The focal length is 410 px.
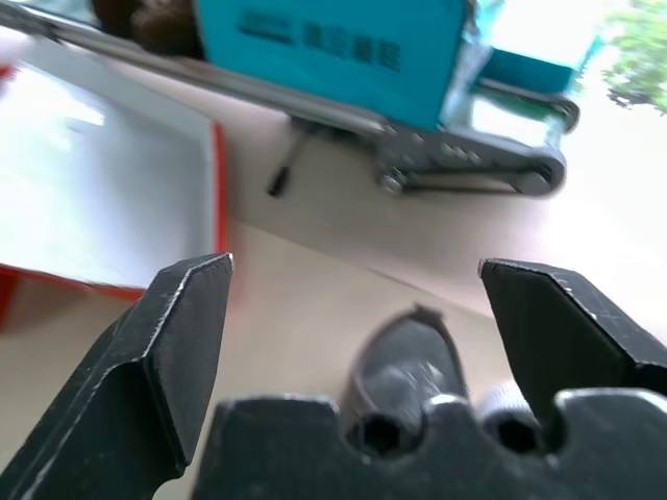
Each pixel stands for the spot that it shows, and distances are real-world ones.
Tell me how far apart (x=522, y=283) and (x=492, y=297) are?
0.049ft

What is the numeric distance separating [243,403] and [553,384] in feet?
0.182

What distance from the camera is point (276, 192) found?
295 millimetres

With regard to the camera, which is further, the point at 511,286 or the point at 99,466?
the point at 511,286

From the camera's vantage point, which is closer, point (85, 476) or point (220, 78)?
point (85, 476)

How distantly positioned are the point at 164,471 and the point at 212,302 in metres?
0.032

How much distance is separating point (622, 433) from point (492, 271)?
0.164 ft

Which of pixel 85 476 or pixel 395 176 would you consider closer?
pixel 85 476

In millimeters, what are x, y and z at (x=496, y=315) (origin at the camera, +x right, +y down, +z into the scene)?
(39, 15, 96)

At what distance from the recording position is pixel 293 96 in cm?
26.8

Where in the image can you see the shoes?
(410, 358)

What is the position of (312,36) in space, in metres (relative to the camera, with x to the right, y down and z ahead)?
(-0.009, -0.126, 0.242)

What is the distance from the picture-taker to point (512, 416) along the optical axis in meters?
0.055

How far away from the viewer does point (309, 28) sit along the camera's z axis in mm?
239

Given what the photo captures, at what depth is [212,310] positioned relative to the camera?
0.085m

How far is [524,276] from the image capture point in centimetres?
8.2

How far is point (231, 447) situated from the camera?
0.046 metres

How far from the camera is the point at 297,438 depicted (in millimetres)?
49
